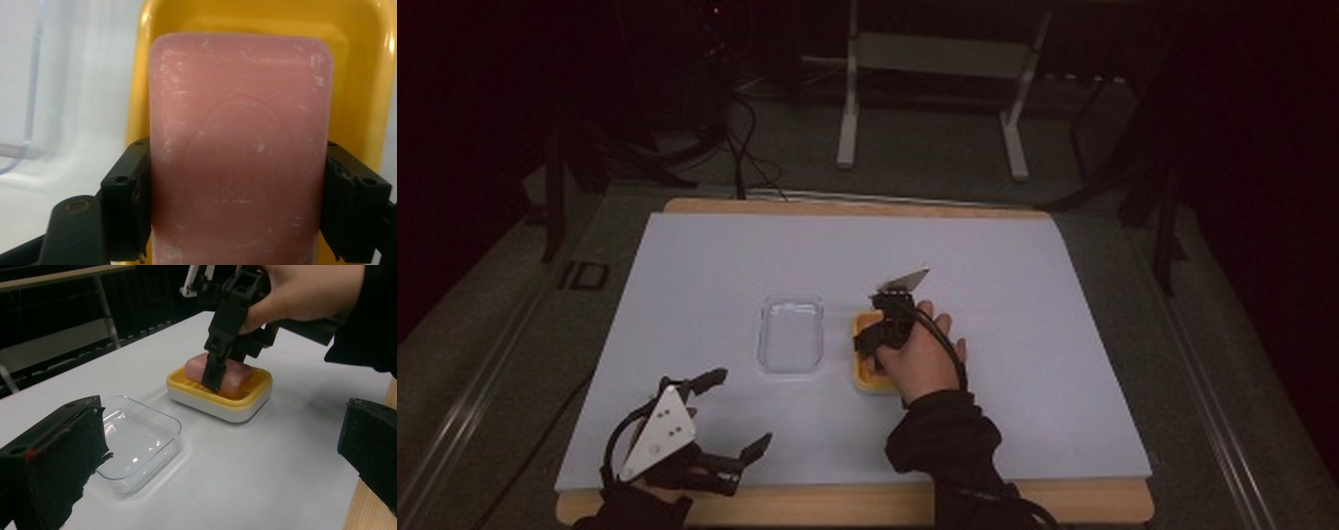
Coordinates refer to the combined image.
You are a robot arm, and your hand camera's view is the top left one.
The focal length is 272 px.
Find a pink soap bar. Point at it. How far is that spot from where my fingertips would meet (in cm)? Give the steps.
Where the fingertips would meet: at (225, 165), depth ≈ 11.2 cm
Pink soap bar: at (240, 150), depth ≈ 6.8 cm
Ahead = object depth − fingertip depth = 6.8 − 11.2 = -4.4 cm
Right of the fingertips ≈ 0.0 cm
Down from the fingertips ≈ -0.7 cm
Total distance = √(ahead² + right² + down²) = √((-4.4)² + 0.0² + (-0.7)²) = 4.5 cm
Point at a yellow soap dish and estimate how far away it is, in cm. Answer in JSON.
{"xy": [378, 70], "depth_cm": 9.0}
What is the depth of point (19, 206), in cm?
15.2
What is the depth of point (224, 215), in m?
0.072
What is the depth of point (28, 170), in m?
0.150
